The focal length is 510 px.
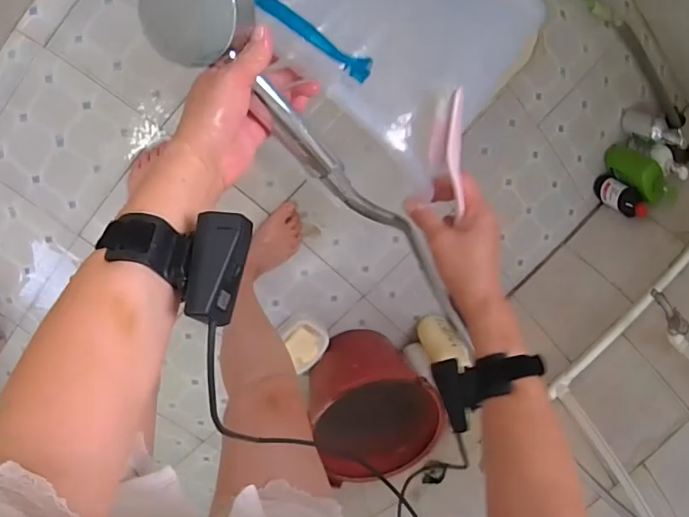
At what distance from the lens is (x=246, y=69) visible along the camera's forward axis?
373 mm

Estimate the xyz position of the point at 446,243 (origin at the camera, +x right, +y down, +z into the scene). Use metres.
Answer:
(0.100, -0.016, 0.493)

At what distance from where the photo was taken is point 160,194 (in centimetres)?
32.6

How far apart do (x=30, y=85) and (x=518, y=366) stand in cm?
98.4

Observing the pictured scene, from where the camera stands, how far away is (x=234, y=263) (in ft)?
1.04

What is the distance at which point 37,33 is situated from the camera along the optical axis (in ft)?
2.71

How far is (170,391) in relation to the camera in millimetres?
1219

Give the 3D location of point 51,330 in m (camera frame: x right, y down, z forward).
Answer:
(-0.164, 0.038, 0.254)

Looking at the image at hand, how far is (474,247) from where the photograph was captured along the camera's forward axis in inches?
19.23

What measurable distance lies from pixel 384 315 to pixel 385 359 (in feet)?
0.35

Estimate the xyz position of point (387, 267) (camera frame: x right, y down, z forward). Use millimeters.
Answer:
(105, 19, 1241)

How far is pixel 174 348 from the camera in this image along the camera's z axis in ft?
3.88

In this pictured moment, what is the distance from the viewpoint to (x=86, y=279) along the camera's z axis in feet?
0.93

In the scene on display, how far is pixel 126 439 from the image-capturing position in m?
0.27

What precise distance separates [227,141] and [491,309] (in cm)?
27.4

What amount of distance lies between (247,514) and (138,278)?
0.973 feet

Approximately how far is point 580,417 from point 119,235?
92.7 centimetres
